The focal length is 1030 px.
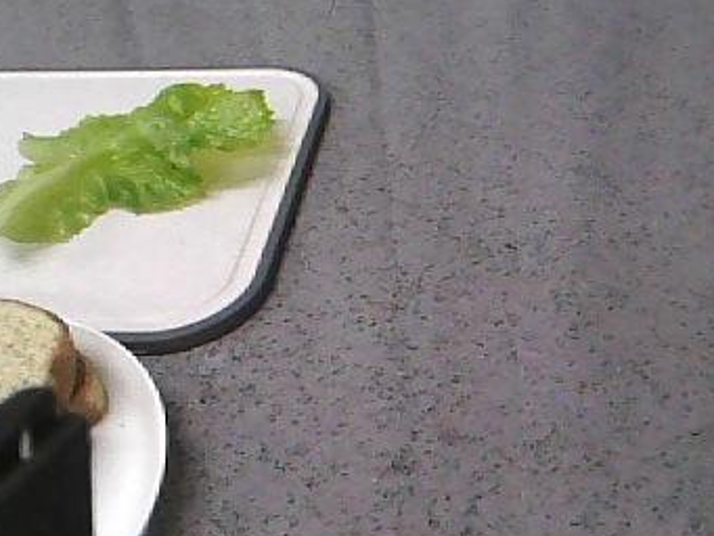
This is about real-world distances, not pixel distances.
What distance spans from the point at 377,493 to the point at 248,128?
226 millimetres

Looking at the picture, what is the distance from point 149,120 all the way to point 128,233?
0.230 feet

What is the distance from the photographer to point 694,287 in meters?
0.430

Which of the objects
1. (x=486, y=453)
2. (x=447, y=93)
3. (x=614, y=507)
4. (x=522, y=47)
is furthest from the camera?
(x=522, y=47)

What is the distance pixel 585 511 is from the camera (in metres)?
0.345

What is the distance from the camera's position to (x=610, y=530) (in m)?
0.339

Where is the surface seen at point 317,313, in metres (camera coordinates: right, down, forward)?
(-0.017, 0.019, 0.439)

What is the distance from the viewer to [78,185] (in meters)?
0.501

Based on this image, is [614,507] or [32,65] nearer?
[614,507]

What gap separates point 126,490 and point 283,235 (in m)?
0.158

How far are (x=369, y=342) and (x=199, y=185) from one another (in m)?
0.143

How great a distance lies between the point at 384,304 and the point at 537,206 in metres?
0.100

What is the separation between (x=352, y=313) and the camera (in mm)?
437

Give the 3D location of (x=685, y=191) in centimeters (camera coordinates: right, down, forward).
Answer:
(15.6, -3.6, 48.7)

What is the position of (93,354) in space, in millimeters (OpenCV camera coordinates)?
(-101, 33, 403)

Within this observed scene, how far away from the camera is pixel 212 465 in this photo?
37.6 cm

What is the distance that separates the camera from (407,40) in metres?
0.648

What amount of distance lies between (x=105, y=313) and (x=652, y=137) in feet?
0.938

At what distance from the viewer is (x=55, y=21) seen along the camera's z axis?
716mm

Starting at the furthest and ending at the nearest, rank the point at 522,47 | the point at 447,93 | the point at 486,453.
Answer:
the point at 522,47, the point at 447,93, the point at 486,453

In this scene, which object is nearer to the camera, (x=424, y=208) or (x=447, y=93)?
(x=424, y=208)

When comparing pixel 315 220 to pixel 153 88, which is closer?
pixel 315 220

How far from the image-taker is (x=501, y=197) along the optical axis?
0.495 m
